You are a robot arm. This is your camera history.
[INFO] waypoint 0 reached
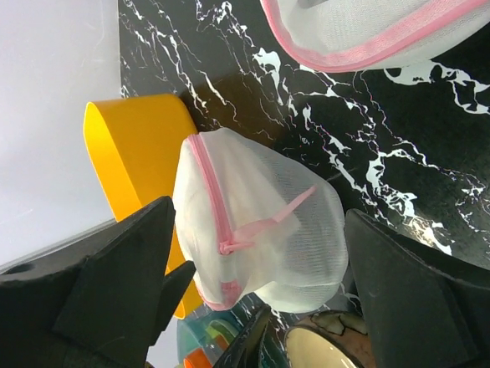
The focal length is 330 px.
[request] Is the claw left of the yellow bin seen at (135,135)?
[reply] No
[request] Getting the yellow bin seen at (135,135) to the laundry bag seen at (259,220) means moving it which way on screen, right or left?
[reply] Right
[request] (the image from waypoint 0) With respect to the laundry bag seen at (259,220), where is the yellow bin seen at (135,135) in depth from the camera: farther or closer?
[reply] Farther
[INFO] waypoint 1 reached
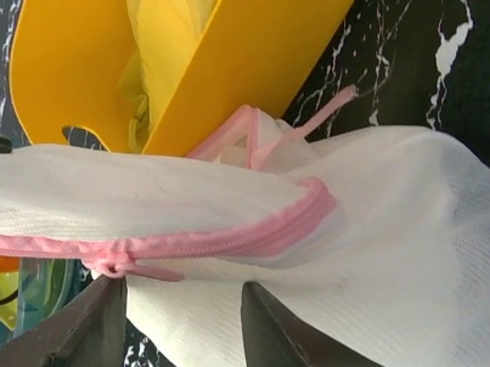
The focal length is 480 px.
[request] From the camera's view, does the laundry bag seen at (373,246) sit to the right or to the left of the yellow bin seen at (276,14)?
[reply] Right
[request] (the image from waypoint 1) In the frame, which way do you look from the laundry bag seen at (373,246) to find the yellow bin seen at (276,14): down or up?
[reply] Up
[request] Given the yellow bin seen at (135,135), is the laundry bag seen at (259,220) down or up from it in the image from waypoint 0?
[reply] Down
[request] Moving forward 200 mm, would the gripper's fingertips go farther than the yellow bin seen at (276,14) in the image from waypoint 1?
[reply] Yes
